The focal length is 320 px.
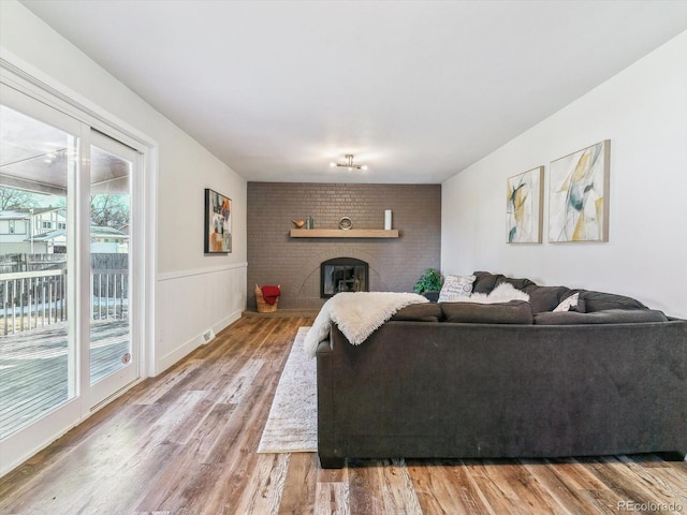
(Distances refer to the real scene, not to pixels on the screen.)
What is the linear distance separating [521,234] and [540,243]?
0.96 feet

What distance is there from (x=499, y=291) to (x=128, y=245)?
3.36 m

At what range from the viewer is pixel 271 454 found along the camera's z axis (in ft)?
5.96

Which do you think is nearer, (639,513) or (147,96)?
(639,513)

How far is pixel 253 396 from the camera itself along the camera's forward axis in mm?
2525

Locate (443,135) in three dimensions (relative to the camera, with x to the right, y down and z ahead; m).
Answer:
(1.09, -1.33, 3.52)

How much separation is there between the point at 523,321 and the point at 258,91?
244cm

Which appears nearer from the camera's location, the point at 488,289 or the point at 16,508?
the point at 16,508

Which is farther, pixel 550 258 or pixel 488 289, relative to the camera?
pixel 488 289

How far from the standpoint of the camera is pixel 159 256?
117 inches

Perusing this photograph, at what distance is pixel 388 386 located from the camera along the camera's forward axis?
1694 mm

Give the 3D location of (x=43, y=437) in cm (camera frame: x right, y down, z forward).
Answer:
(-171, 102, 184)

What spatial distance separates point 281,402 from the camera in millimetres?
2393

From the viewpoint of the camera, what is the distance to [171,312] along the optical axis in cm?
321

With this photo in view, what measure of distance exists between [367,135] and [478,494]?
3.17 metres

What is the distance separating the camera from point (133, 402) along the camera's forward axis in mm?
2406

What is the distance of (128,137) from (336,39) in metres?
1.83

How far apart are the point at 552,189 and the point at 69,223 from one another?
3753mm

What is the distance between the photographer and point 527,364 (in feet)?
5.56

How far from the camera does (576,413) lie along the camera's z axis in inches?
67.5

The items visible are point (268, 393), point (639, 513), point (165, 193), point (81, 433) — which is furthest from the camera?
point (165, 193)

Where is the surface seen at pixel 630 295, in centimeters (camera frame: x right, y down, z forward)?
(192, 25, 215)

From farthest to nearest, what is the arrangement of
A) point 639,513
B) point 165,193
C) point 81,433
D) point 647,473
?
1. point 165,193
2. point 81,433
3. point 647,473
4. point 639,513
